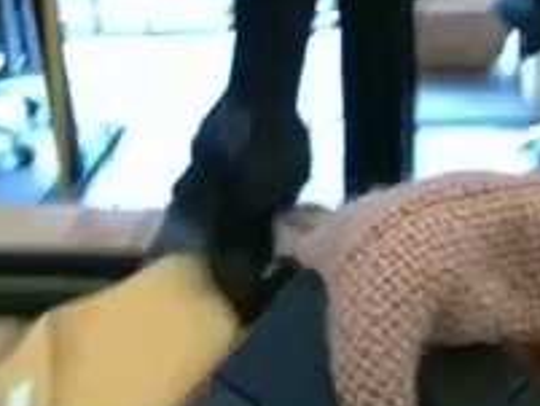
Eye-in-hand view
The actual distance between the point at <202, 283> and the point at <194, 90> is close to 241 centimeters.
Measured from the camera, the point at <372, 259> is 8 centimeters away.
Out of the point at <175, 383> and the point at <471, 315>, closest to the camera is the point at <471, 315>.
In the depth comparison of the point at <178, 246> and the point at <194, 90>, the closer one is the point at <178, 246>.
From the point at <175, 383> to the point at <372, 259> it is 51 centimeters.
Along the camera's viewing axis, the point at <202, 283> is 63 centimeters out.
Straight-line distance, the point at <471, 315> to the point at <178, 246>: 59 centimeters.
